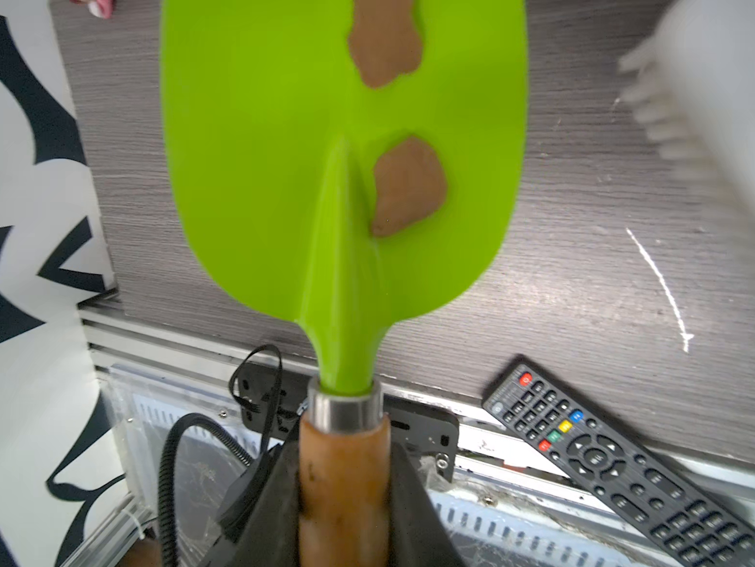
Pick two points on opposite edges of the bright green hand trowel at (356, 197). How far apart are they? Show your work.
Physical size: about 6.7 cm
Endpoints: (174, 197), (514, 197)
Size in the image = 514 - 174 = 340 px
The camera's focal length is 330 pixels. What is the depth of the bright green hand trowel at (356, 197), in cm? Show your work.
Depth = focal length * physical size / size in the image = 330 * 6.7 / 340 = 6.5 cm
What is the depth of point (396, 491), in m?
0.074
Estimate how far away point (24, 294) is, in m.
0.310
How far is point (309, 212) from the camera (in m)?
0.068
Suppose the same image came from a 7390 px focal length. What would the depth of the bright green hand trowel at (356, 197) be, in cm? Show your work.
Depth = focal length * physical size / size in the image = 7390 * 6.7 / 340 = 145.6 cm
